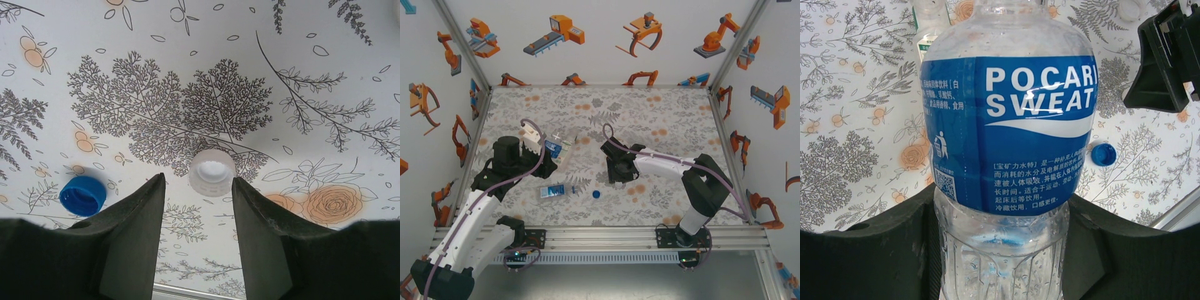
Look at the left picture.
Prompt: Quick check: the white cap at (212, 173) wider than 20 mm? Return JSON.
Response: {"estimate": true}

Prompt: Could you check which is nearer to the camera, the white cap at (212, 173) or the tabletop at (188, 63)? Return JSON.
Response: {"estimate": "tabletop"}

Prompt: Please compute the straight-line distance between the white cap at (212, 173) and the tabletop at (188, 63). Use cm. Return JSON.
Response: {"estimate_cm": 7.1}

